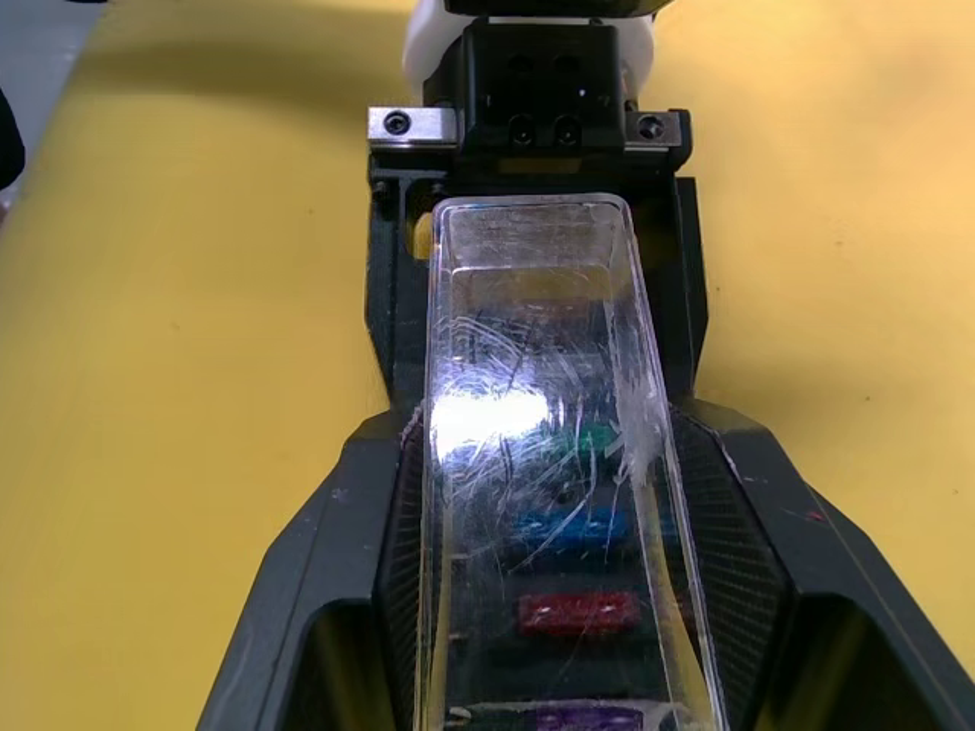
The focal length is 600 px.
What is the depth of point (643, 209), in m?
0.148
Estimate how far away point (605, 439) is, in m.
0.093
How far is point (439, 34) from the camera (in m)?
0.133
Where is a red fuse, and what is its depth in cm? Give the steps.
Location: (607, 612)
Endpoints: (518, 616), (638, 612)
Apparent size = sqrt((638 - 518)^2 + (616 - 612)^2) = 120 px
Actual size ≈ 1.6 cm
Distance from the camera = focal length * actual size / apparent size = 600 * 1.6 / 120 = 8.0 cm
